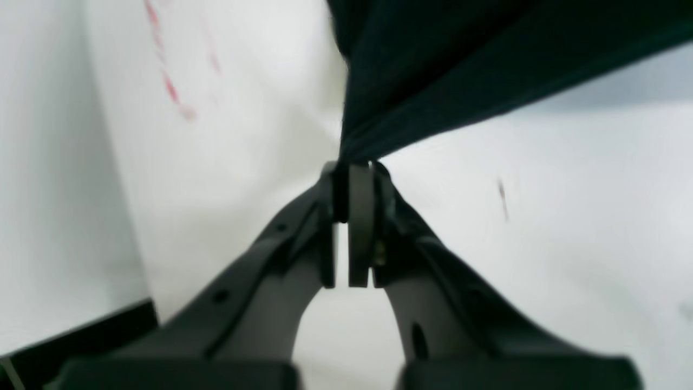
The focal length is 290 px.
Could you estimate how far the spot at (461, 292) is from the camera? That's 6.3 cm.
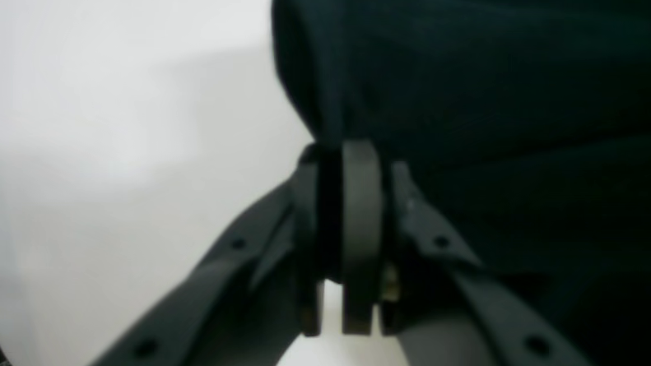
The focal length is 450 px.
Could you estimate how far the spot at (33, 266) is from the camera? That's 29.7 cm.
